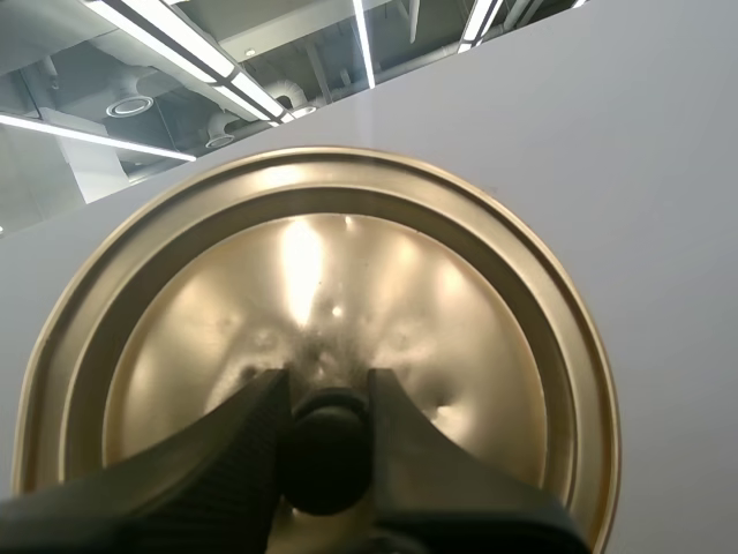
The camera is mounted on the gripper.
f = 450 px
Does the spot at pixel 363,57 lie farther from the camera than the spot at pixel 713,338? Answer: yes
In this image, which is closer: the spot at pixel 650,117 or the spot at pixel 103,75? Answer: the spot at pixel 650,117
So how far is the spot at pixel 695,361 from the spot at pixel 650,117? Answer: about 187 mm
What's the z-distance of the spot at pixel 660,388 from the camera? Answer: about 301 mm
